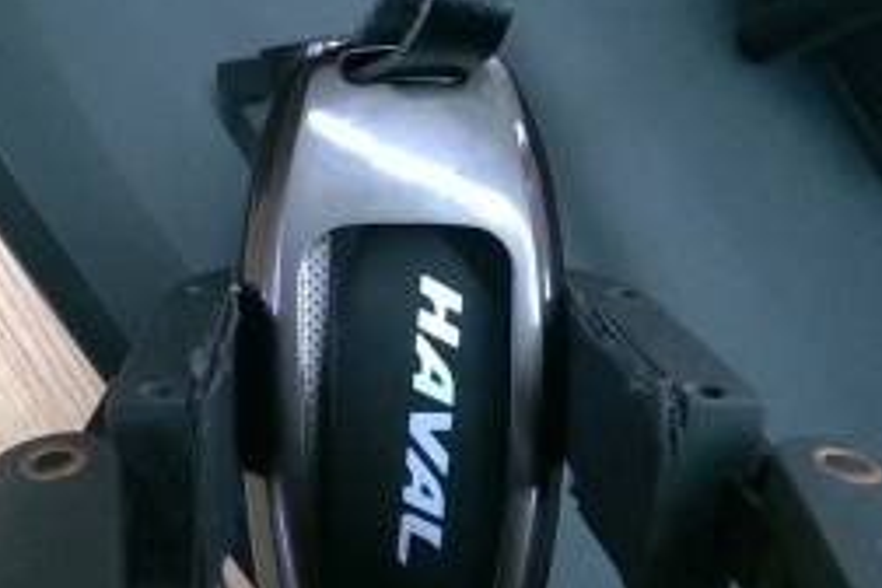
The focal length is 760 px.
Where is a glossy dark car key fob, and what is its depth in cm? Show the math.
Pixel: (400, 418)
Edges: (248, 324), (556, 330)
Size in the image = sqrt((556 - 248)^2 + (330 - 324)^2) = 308 px
Physical size: about 3.3 cm
Depth = focal length * physical size / size in the image = 760 * 3.3 / 308 = 8.1 cm
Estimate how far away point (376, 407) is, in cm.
8.3
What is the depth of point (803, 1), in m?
0.141
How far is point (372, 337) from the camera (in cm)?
8.2
